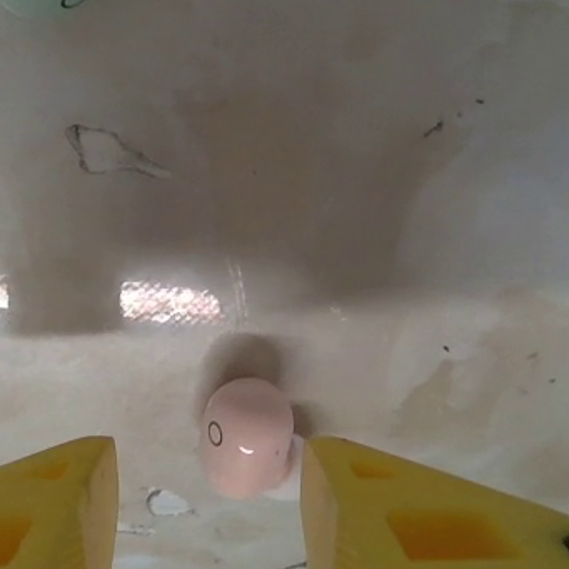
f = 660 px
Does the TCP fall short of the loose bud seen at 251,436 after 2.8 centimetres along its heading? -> No
